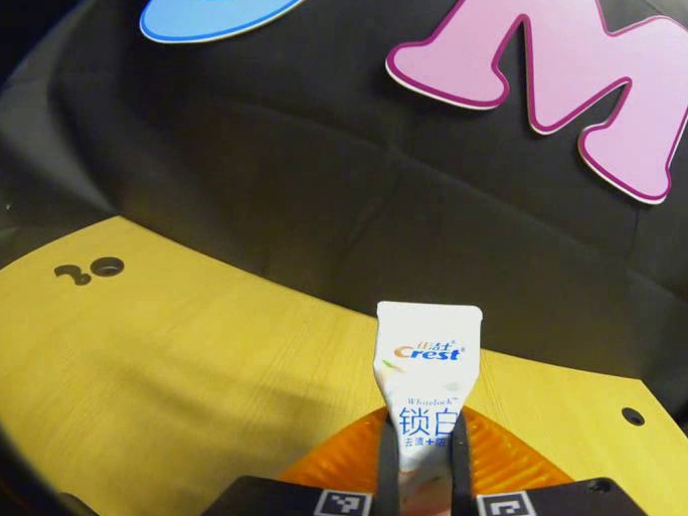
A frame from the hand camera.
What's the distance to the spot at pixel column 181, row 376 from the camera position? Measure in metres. About 0.261 metres.
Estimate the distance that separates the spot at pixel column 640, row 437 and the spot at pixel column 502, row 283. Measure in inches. They're about 14.4 inches apart.
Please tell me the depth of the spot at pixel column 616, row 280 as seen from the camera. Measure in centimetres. About 29.5 centimetres.
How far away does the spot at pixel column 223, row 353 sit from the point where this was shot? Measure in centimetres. 30.9 centimetres from the camera.
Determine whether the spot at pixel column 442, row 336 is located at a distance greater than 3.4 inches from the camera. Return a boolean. True
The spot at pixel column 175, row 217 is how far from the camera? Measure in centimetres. Approximately 43.4 centimetres.
